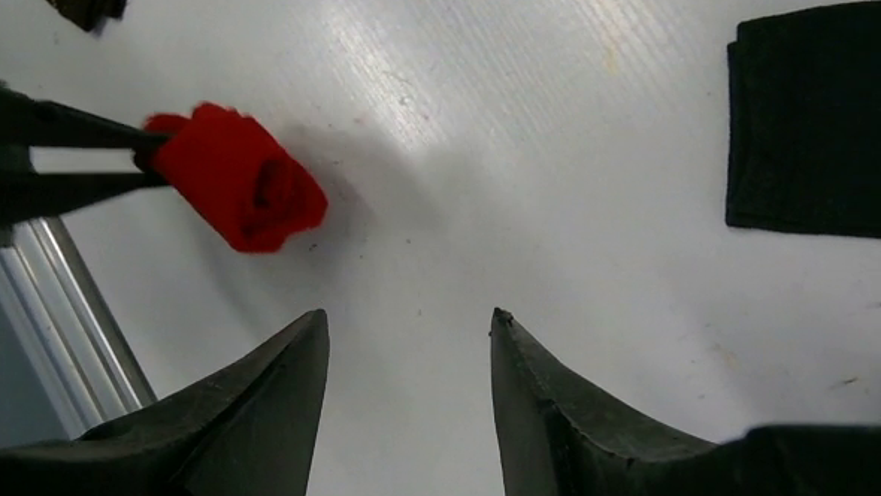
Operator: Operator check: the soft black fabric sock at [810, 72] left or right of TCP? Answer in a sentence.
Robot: To bring the tool in line with the soft black fabric sock at [810, 72], nudge it right.
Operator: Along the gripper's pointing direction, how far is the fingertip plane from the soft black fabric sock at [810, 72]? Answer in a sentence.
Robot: In the gripper's forward direction, the gap from the tips to the soft black fabric sock at [810, 72] measures 121 millimetres.
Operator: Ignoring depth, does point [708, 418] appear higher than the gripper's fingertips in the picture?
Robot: No.
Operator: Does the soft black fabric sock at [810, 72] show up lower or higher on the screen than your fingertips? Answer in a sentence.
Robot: In the 2D image, the soft black fabric sock at [810, 72] appears higher than the fingertips.
